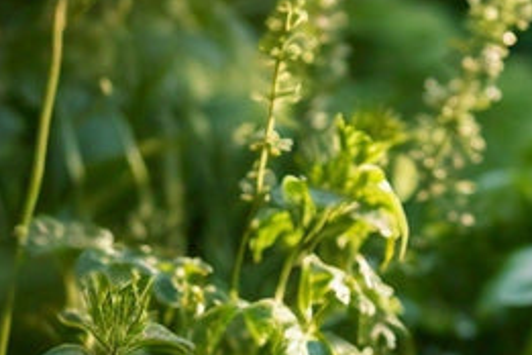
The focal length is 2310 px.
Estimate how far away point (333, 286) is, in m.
1.088
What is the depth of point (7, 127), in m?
1.468
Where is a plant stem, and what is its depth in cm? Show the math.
Location: (261, 164)
Edges: (235, 294), (290, 13)
Apparent size = sqrt((290 - 235)**2 + (294 - 13)**2) = 286 px
Real size ~ 13.9 cm
Depth = focal length * real size / apparent size = 2310 * 13.9 / 286 = 112.3 cm
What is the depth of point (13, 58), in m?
1.500
